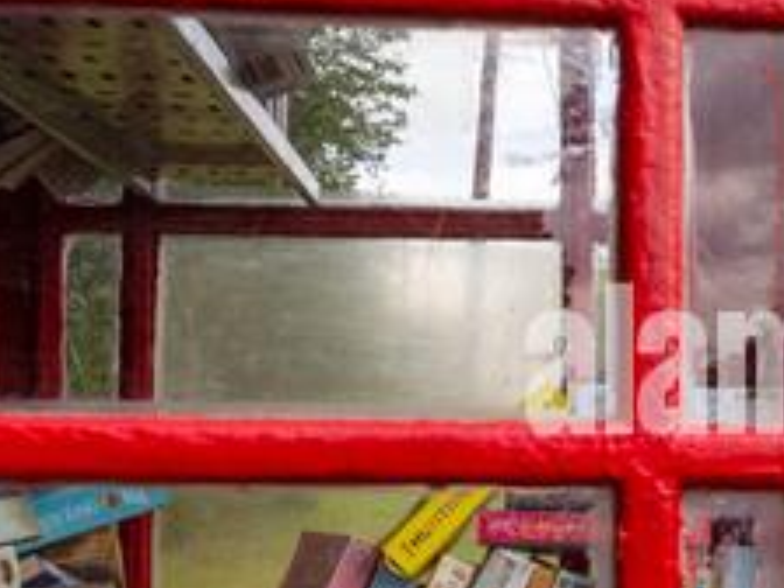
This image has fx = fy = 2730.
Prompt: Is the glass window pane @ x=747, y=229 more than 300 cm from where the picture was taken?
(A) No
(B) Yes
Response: A

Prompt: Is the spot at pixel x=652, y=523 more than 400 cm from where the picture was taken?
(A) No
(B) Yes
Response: A

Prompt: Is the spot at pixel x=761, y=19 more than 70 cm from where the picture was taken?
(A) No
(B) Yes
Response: B

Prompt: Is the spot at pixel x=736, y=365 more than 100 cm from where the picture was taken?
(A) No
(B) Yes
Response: B

